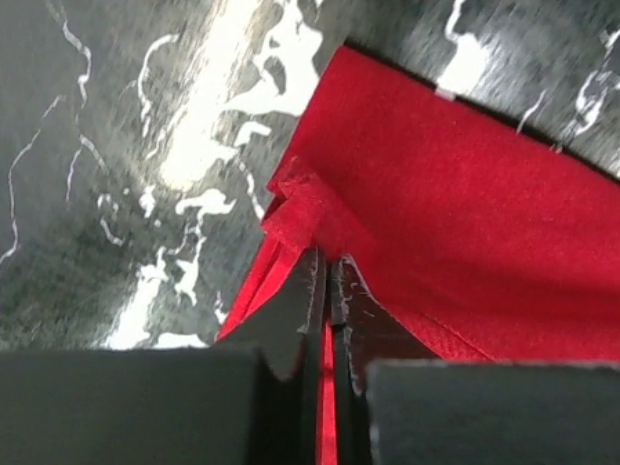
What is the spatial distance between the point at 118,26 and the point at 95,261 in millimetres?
101

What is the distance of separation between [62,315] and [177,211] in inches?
3.26

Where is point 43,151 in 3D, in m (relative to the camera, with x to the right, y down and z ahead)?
(-0.104, -0.032, 0.212)

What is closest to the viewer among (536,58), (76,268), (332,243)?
(536,58)

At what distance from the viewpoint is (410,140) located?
188mm

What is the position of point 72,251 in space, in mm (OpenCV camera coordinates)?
(-101, 8, 235)

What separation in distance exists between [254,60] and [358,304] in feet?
0.369

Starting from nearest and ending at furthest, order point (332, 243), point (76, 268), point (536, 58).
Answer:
point (536, 58), point (332, 243), point (76, 268)

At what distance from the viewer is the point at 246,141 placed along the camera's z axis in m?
0.200

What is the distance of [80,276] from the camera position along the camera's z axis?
0.241 meters

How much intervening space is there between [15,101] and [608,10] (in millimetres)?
211

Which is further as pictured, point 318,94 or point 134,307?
point 134,307

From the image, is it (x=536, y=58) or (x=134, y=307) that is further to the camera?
(x=134, y=307)

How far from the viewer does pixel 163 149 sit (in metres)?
0.206

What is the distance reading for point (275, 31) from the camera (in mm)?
179

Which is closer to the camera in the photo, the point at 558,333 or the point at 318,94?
the point at 318,94

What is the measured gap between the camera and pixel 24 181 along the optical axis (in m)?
0.220

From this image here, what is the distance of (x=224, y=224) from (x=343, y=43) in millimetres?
86

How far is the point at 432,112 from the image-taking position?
184 mm

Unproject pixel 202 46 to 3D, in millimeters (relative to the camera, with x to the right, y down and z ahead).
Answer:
(-37, -65, 184)

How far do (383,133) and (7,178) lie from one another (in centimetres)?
15.2

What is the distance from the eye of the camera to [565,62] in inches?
6.80

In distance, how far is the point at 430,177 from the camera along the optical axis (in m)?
0.193
